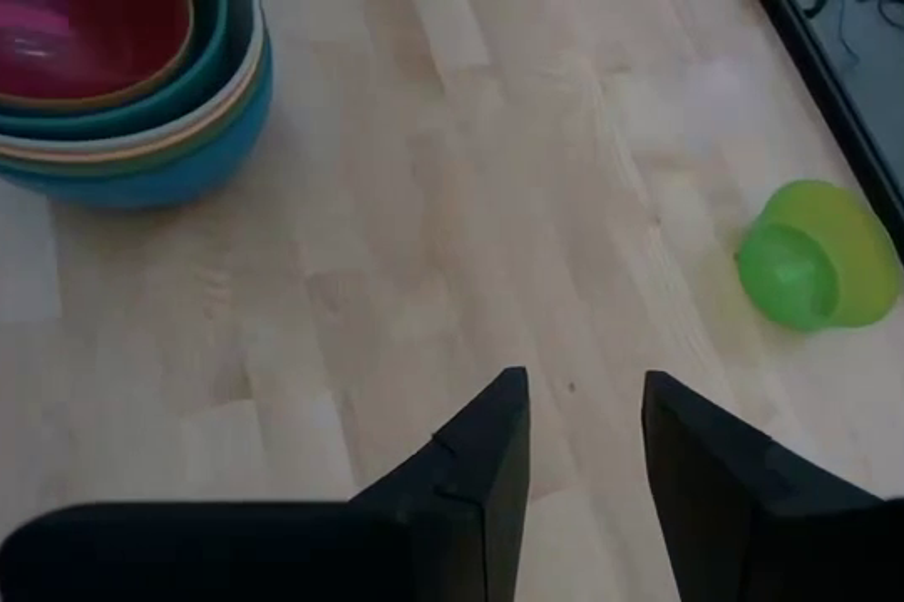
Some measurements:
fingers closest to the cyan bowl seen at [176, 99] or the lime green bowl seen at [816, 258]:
the cyan bowl
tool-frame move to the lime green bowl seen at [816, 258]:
22.7 cm to the right, 6.6 cm down, 33.5 cm forward
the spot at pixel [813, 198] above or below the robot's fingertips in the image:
above
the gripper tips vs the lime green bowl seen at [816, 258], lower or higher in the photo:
lower
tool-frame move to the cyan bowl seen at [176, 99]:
18.3 cm to the left, 5.7 cm up, 18.6 cm forward
